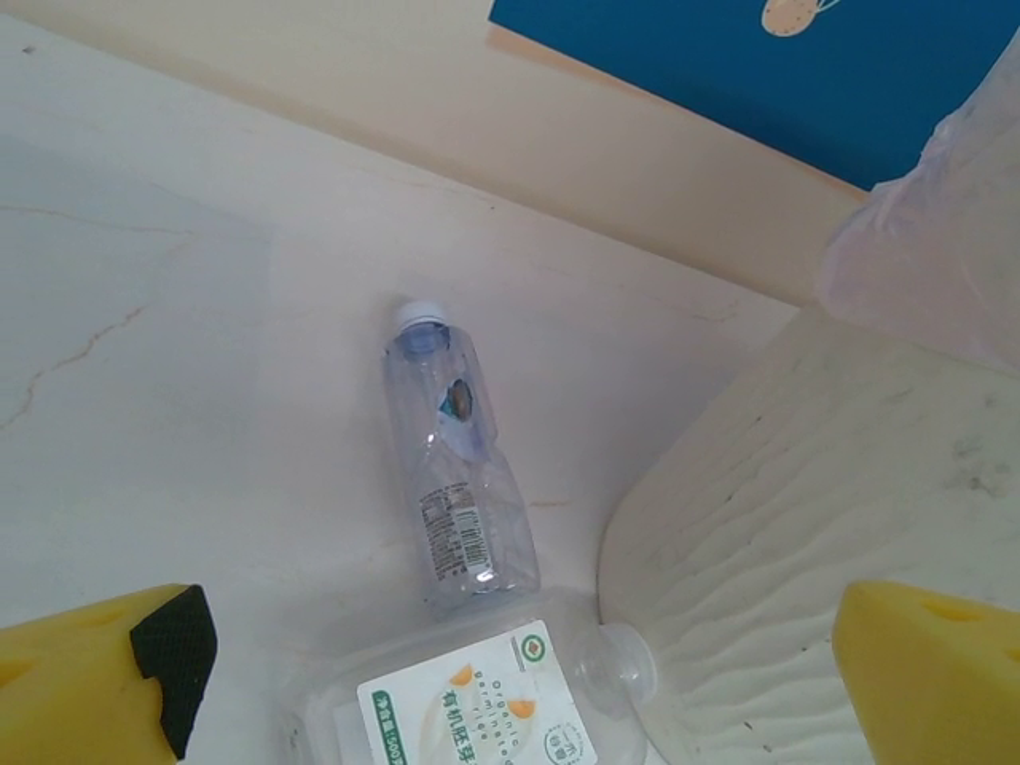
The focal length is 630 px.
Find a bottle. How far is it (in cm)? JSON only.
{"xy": [475, 542], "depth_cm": 28.9}
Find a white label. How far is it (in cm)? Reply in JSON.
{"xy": [490, 702], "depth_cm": 25.0}
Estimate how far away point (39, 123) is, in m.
0.40
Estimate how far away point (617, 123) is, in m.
0.49
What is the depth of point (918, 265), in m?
0.18
